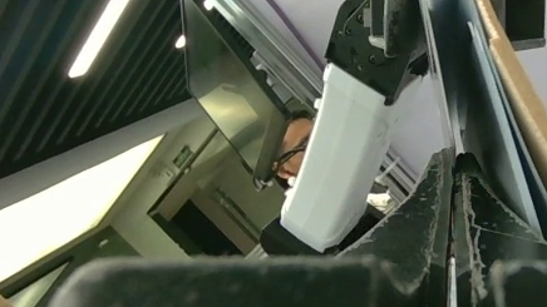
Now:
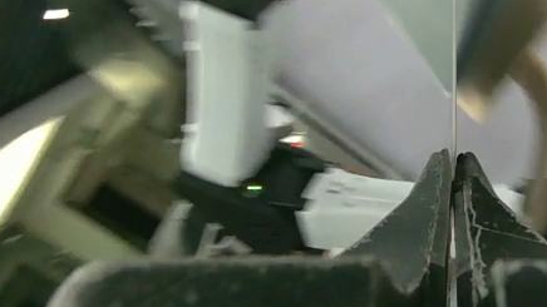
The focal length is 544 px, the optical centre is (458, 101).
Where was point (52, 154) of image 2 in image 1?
[153, 169]
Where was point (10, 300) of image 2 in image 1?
hidden
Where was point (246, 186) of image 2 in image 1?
[328, 253]
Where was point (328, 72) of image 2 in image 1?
[422, 136]
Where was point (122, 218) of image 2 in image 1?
[197, 237]
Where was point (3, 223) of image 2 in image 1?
[98, 226]
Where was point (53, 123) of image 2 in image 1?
[161, 139]
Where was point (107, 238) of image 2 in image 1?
[181, 251]
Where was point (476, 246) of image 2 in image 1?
on the gripper
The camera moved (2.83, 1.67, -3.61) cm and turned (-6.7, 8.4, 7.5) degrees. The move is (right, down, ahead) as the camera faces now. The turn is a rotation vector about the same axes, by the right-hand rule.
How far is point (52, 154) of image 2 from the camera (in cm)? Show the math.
In image 1: (153, 169)
Lens distortion: too large to triangulate
Estimated depth ≈ 435.4 cm
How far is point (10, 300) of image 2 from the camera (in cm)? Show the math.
In image 1: hidden, so can't triangulate
Estimated depth ≈ 415.5 cm
